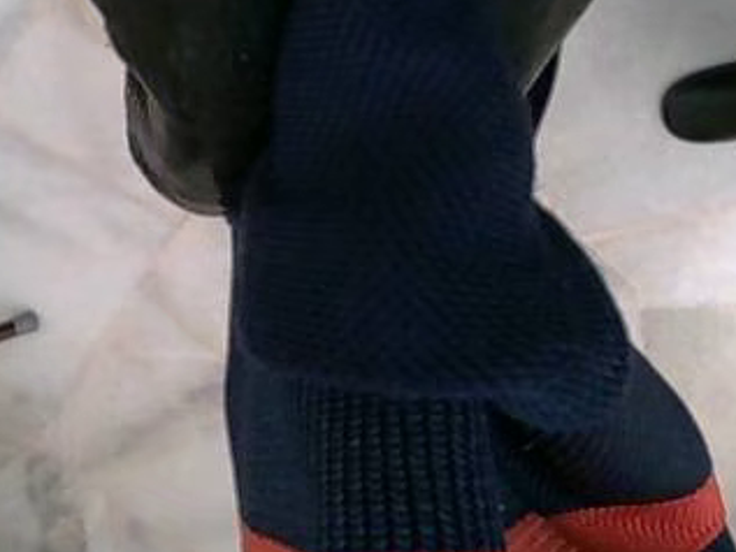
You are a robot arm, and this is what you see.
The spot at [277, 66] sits 60 millimeters from the camera.
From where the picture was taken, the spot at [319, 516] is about 63 millimeters away.
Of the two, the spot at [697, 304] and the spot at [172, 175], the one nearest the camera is the spot at [172, 175].
